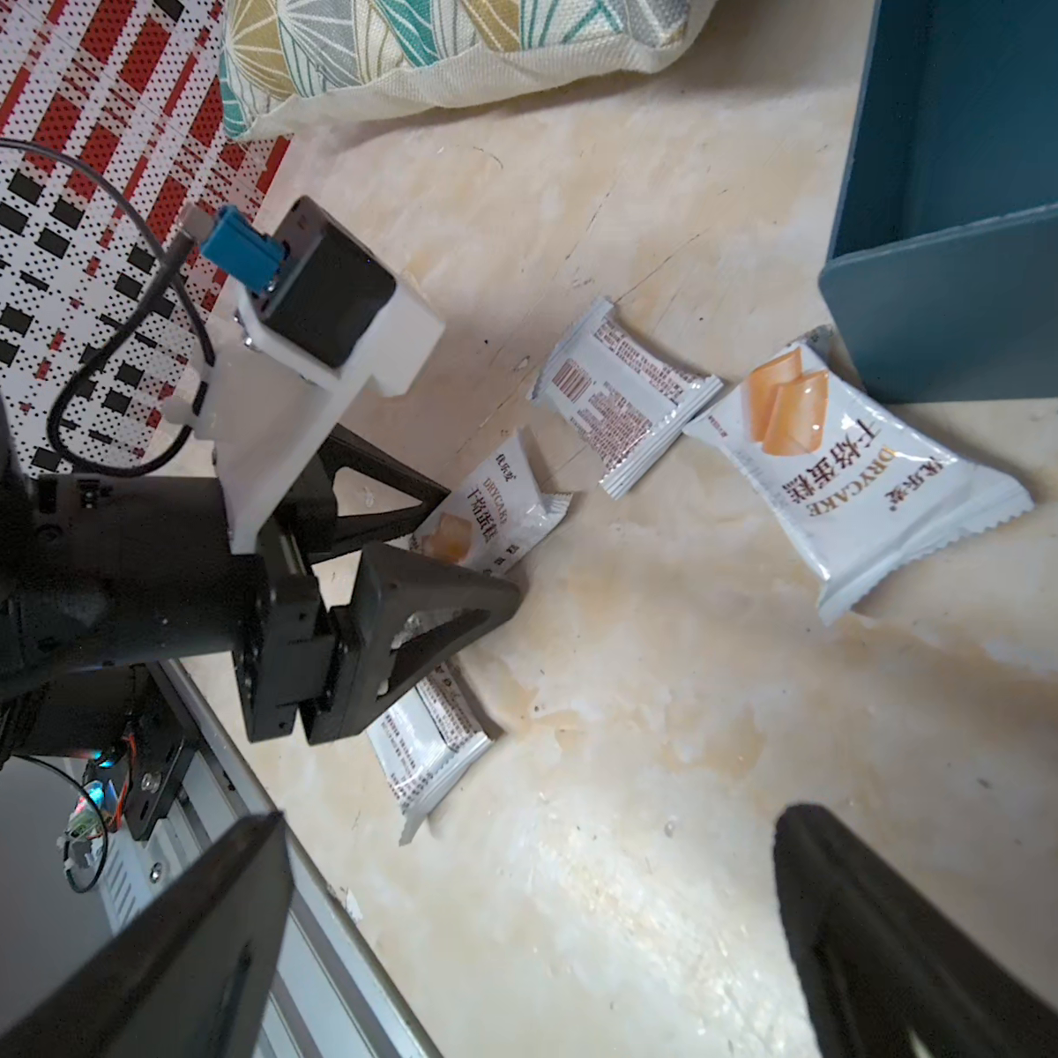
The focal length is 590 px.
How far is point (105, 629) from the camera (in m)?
0.173
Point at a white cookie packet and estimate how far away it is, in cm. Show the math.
Pixel: (874, 497)
Edge pixels: (778, 356), (924, 555)
Span in the image = sqrt((924 - 778)**2 + (555 - 356)**2) = 247 px
Real span ~ 6.9 cm
Depth = focal length * real span / span in the image = 590 * 6.9 / 247 = 16.5 cm
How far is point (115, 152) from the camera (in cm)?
59.6
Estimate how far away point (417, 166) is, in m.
0.428
